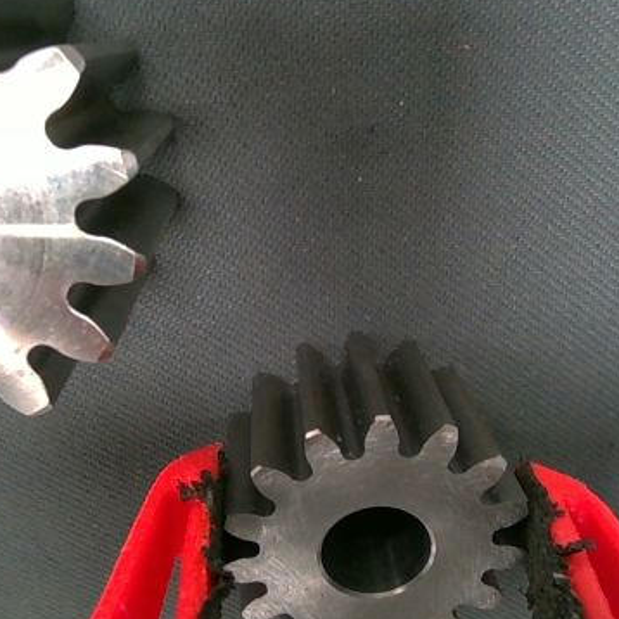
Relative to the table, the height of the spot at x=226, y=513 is 1 inch.
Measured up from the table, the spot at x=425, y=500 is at 1 inch.
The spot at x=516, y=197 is 0 inches above the table.
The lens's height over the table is 4 inches.
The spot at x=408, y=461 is 1 inch above the table.
